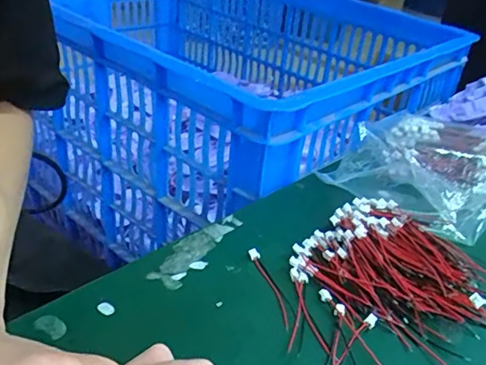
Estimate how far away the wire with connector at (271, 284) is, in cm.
30.6
